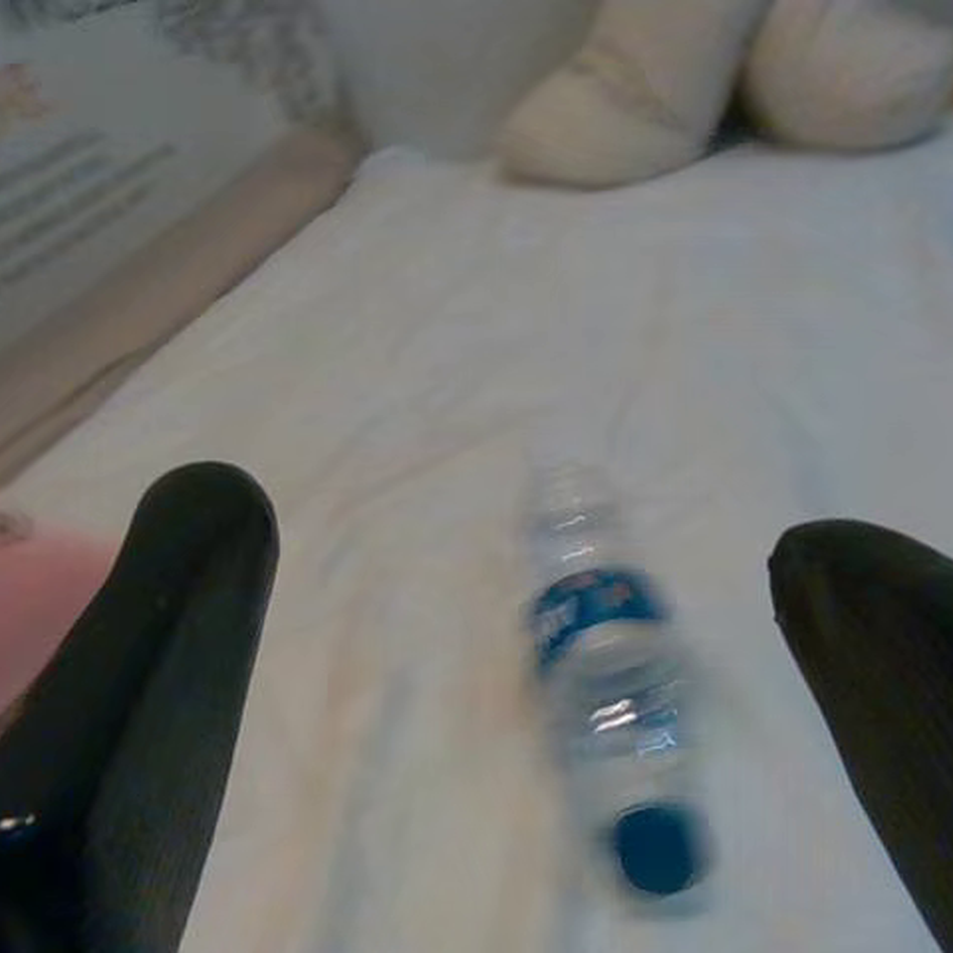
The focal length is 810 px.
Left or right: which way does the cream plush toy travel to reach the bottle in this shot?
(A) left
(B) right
(A) left
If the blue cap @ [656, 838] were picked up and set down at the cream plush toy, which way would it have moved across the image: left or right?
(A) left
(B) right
(B) right
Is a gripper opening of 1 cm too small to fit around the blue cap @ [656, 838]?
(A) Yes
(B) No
(A) Yes
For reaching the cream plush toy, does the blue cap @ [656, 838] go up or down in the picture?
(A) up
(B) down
(A) up
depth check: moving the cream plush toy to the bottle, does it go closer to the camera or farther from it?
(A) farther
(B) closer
(B) closer
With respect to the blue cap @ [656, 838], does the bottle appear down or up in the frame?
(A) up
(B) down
(A) up
